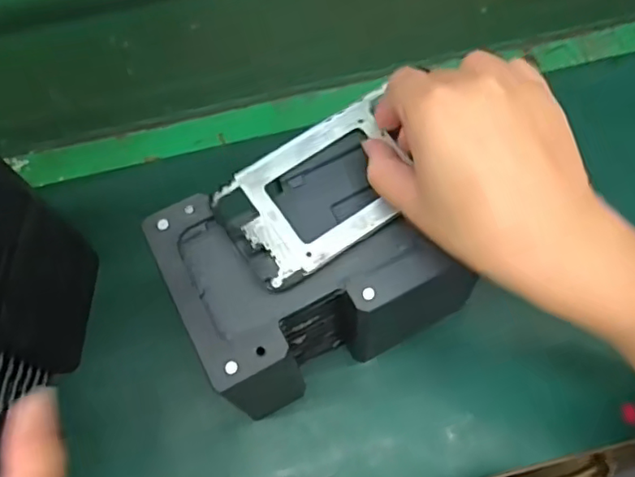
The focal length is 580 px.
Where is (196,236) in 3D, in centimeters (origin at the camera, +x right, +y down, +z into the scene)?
(-6.9, -0.1, 33.1)

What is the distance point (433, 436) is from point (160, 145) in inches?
12.98

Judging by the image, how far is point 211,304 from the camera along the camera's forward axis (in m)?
0.314

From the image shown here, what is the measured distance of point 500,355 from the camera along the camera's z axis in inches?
16.67

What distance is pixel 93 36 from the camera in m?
0.600

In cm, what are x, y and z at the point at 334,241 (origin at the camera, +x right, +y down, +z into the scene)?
(1.0, 0.2, 32.1)

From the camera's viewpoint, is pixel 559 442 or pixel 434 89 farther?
pixel 559 442

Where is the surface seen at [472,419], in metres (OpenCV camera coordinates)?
(0.109, 0.127, 0.405)

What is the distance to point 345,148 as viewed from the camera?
34.6 centimetres

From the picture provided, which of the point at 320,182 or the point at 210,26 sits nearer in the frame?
the point at 320,182

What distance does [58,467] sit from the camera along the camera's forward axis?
0.246 meters

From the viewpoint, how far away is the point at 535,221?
0.249 metres

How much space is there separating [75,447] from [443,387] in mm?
263

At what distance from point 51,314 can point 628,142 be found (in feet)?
1.625

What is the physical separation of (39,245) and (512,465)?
0.352 metres

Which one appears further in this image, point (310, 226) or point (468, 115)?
point (310, 226)

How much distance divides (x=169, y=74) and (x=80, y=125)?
97 millimetres

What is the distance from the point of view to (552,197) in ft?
0.821

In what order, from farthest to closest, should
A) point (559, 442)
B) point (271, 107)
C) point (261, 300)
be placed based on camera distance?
point (271, 107)
point (559, 442)
point (261, 300)

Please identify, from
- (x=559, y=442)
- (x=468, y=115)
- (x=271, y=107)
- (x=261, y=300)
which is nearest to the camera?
(x=468, y=115)

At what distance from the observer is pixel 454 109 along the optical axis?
257 millimetres

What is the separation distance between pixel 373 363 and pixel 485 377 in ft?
0.268

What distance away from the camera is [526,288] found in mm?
258
